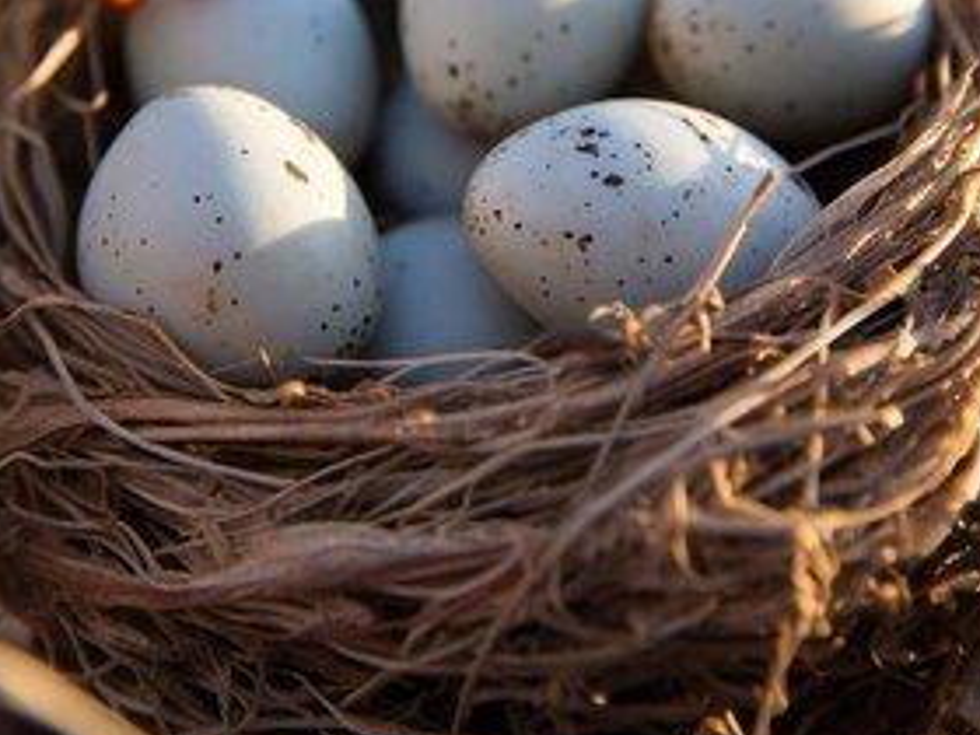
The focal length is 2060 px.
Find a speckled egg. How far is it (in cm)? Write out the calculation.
Location: (624, 208)
Edge pixels: (467, 225), (806, 187)
Span in the image = √((806 - 467)² + (225 - 187)²) = 341 px
Physical span ≈ 3.0 cm
Distance from the camera = focal length × physical span / span in the image = 2060 × 3.0 / 341 = 18.1 cm
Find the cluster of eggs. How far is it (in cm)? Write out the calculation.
Location: (491, 127)
Edge pixels: (78, 239), (925, 1)
Span in the image = √((925 - 78)² + (239 - 1)²) = 880 px
Physical span ≈ 8.3 cm
Distance from the camera = focal length × physical span / span in the image = 2060 × 8.3 / 880 = 19.4 cm
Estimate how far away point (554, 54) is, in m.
0.20
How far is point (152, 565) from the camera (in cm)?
15.5
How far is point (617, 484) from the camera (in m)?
0.14
